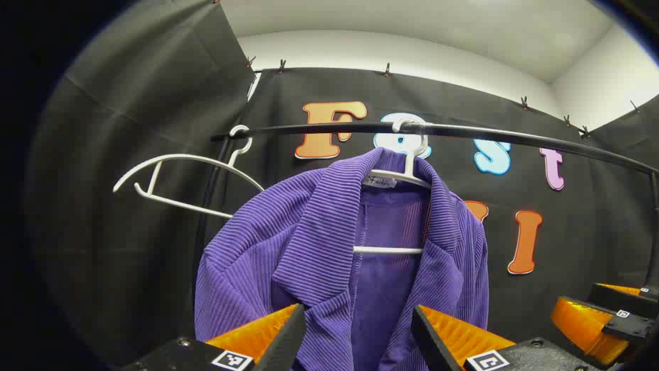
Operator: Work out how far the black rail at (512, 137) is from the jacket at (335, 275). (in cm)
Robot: 27.9cm
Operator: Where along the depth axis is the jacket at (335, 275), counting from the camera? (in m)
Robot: 0.174m
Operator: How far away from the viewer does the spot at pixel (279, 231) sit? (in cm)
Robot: 18.7cm
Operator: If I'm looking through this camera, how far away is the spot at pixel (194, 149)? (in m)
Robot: 0.723m
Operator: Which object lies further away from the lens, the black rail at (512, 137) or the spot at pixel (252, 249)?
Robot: the black rail at (512, 137)
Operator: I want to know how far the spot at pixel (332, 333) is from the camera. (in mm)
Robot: 151mm
